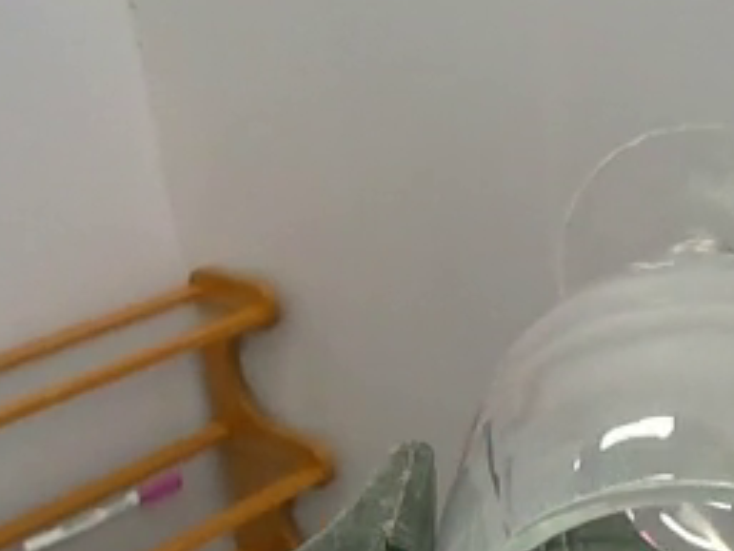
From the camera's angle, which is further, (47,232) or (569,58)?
(47,232)

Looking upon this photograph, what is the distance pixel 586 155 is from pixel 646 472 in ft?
1.910

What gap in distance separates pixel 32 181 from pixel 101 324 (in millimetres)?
120

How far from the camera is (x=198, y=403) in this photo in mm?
1050

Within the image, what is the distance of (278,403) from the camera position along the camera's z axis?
967 mm

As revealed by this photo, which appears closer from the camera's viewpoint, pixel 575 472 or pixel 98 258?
pixel 575 472

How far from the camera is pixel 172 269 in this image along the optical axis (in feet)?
3.289

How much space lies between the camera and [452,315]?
79.3cm

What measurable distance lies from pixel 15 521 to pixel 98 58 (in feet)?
1.189

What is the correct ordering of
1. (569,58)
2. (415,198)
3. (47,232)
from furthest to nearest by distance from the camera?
(47,232)
(415,198)
(569,58)

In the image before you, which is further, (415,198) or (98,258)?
(98,258)

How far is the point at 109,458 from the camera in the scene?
3.259ft

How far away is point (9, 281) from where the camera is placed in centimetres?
90.1

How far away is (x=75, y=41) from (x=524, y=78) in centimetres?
38.3

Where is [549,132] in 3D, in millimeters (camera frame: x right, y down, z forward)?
(113, -87, 686)

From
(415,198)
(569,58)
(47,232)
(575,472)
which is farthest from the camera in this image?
(47,232)

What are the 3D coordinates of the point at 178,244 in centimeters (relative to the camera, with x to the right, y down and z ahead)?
(-15.4, -2.5, 98.4)

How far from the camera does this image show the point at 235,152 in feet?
2.927

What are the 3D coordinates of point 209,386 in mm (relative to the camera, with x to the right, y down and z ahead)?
(-136, 100, 1028)

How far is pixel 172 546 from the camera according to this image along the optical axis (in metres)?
0.963

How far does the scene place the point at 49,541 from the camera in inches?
35.55

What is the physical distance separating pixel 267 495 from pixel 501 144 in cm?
37.7

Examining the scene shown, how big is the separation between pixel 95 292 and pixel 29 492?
0.551ft
